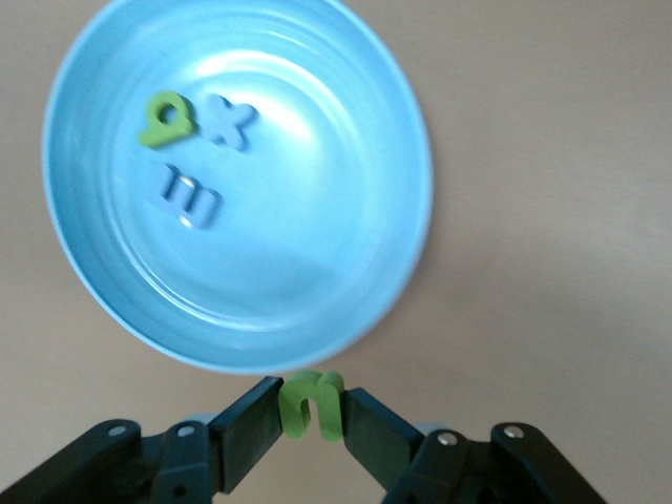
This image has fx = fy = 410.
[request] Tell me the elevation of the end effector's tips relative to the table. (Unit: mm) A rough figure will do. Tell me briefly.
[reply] The tool tip's height over the table is 75 mm.
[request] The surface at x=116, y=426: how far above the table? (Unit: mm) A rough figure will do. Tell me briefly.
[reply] Measured up from the table, the surface at x=116, y=426 is at 136 mm.
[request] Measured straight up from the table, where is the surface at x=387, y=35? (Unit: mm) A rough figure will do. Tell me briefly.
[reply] Measured up from the table, the surface at x=387, y=35 is at 0 mm.
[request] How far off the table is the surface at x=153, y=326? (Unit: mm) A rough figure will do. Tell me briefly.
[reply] Relative to the table, the height of the surface at x=153, y=326 is 20 mm.
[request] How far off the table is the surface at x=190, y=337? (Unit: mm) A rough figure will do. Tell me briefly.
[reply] Measured up from the table, the surface at x=190, y=337 is at 17 mm.
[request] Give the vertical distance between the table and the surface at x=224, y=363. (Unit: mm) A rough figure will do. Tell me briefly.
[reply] Relative to the table, the height of the surface at x=224, y=363 is 24 mm.
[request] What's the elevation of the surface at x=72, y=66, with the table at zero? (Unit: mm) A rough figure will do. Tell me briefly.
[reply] The surface at x=72, y=66 is 26 mm above the table.
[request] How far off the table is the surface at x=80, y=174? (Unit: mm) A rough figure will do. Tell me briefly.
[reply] Measured up from the table, the surface at x=80, y=174 is at 16 mm.
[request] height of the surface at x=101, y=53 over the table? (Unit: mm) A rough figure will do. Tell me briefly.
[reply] Measured up from the table, the surface at x=101, y=53 is at 19 mm.
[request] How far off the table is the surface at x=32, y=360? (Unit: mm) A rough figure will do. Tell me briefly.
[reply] Relative to the table, the height of the surface at x=32, y=360 is 0 mm.
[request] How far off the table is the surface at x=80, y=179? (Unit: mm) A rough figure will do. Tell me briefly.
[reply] Measured up from the table, the surface at x=80, y=179 is at 16 mm.
